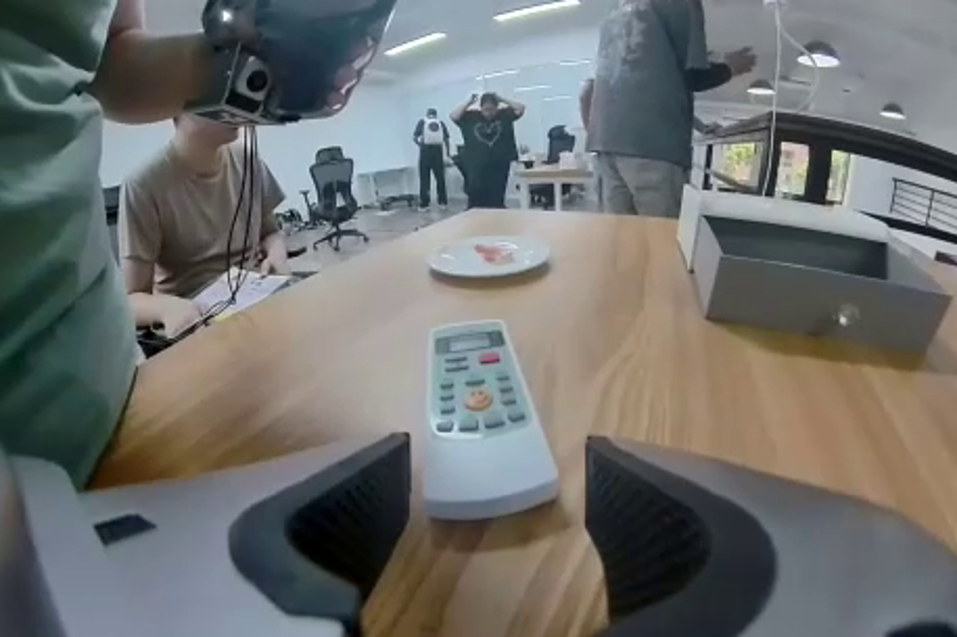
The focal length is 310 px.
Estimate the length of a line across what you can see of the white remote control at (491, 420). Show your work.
Physical size ≈ 5.6 cm
Edge pixels: (429, 420), (538, 420)
Size in pixels = 538 - 429 = 109 px
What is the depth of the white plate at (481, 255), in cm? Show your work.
Physical size ≈ 14.7 cm
Edge pixels: (429, 256), (548, 256)
Size in pixels = 548 - 429 = 119 px
Depth = focal length × physical size / size in pixels = 310 × 14.7 / 119 = 38.3 cm
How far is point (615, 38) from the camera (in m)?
0.884
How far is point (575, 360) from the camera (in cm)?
20.8
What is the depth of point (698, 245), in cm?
30.1
